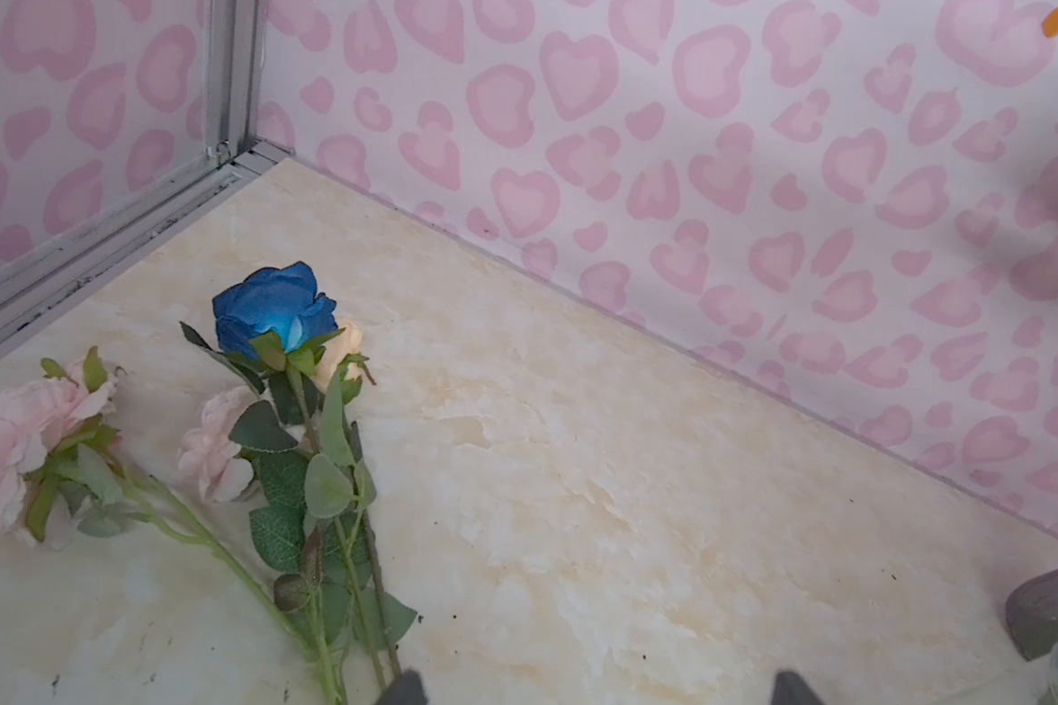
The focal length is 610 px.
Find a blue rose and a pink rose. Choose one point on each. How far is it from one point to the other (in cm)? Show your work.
Blue rose: pixel (270, 303), depth: about 34.9 cm
Pink rose: pixel (210, 460), depth: about 33.3 cm
Difference in the image plane: about 8.6 cm
Depth difference = 34.9 - 33.3 = 1.6 cm
Distance = sqrt(difference in the image plane^2 + depth difference^2) = sqrt(8.6^2 + 1.6^2) = 8.7 cm
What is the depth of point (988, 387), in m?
0.681
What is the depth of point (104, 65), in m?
0.456
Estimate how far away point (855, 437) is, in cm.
74.4
